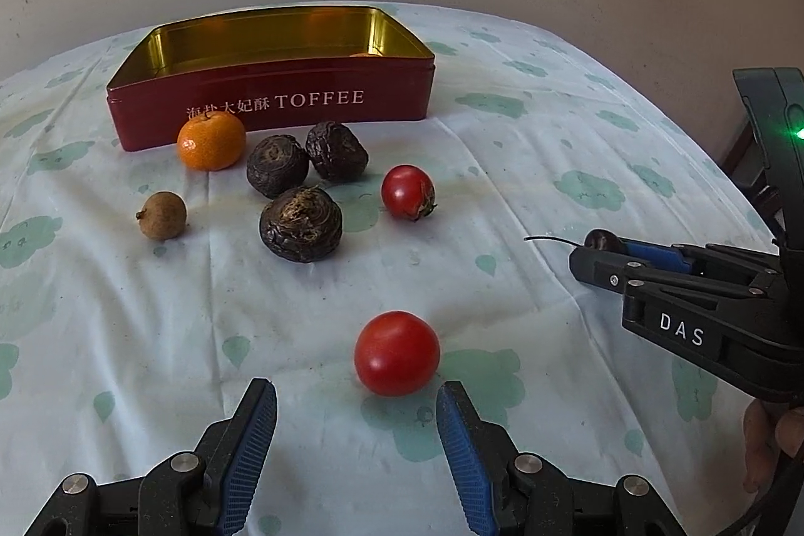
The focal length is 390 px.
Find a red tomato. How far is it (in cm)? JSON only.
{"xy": [396, 357], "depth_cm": 12.8}
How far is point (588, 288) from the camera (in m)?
0.182
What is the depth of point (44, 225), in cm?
18.6
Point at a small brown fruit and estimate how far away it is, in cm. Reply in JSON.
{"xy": [163, 215], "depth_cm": 16.9}
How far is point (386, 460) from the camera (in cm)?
12.9
